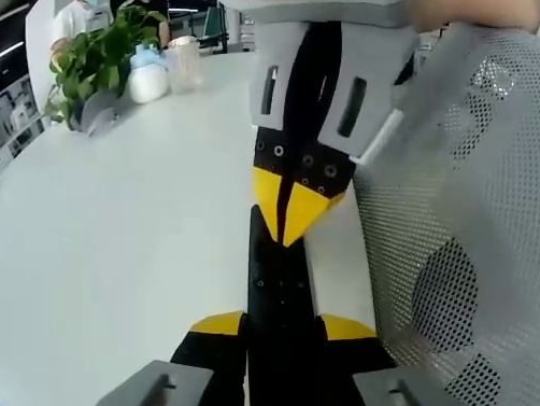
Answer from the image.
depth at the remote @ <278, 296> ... 12.2 cm
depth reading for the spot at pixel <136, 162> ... 26.9 cm
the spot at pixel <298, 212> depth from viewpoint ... 11.7 cm
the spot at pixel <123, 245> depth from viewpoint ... 16.9 cm
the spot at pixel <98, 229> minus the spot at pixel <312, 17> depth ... 10.9 cm
